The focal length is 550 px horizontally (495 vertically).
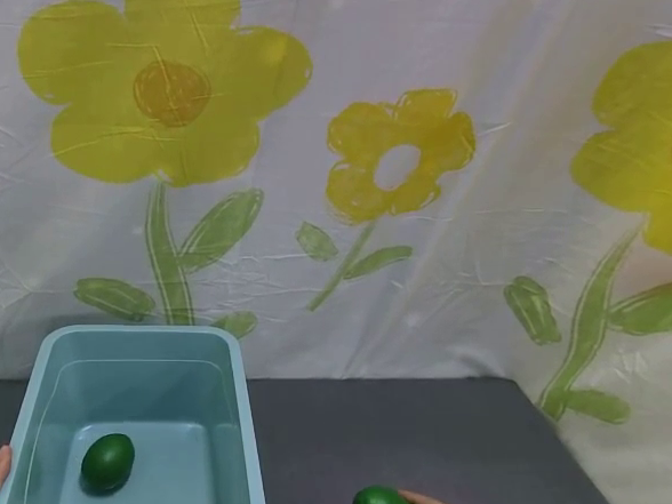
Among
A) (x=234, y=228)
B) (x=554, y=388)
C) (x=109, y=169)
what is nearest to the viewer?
(x=109, y=169)

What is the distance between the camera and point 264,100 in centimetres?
55.9

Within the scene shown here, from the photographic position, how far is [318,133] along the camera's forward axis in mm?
610

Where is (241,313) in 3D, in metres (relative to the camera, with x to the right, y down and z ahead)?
(-0.128, 0.092, 0.739)

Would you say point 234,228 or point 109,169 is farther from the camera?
point 234,228

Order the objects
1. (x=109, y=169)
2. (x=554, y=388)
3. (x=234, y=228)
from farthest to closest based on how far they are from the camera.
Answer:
(x=554, y=388) → (x=234, y=228) → (x=109, y=169)

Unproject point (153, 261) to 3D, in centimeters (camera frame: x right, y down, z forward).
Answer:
(-22.2, 1.2, 64.8)

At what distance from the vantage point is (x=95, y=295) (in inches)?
26.00

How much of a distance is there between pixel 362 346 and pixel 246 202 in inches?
13.01

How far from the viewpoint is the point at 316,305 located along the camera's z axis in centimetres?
76.3

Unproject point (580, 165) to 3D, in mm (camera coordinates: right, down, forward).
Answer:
(279, -113, 740)

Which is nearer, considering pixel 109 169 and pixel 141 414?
pixel 109 169

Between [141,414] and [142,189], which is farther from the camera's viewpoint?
[141,414]

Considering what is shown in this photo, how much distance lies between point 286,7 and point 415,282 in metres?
0.434

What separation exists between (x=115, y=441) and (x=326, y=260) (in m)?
0.361

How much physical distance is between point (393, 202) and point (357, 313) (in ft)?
0.646

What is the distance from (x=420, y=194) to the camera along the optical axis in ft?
2.312

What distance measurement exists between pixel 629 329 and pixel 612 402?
10.4 centimetres

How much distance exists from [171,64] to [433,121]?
0.291 m

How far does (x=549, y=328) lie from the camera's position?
85.4 cm

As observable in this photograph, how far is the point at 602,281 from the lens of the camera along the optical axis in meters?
0.761

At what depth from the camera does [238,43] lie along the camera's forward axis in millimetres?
508

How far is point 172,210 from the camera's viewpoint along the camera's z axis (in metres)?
0.609
